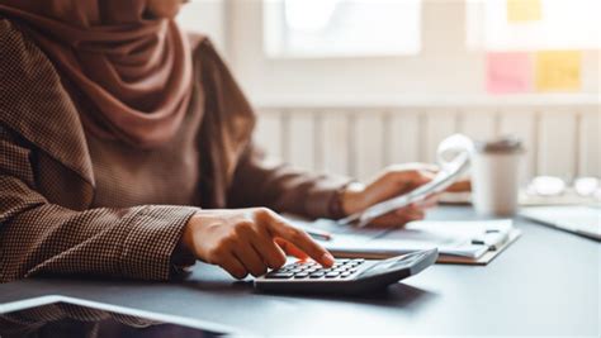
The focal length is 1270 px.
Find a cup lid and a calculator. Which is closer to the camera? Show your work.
Cup lid: pixel (501, 146), depth ≈ 177.8 cm
Calculator: pixel (345, 274), depth ≈ 127.8 cm
Depths: 127.8 < 177.8
Closer to the camera: calculator
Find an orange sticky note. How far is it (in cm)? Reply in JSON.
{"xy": [558, 70], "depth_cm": 237.7}
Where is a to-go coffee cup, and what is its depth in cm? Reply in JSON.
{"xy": [496, 176], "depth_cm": 177.8}
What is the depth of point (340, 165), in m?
2.475
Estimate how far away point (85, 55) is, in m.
1.657
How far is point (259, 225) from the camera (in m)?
1.323
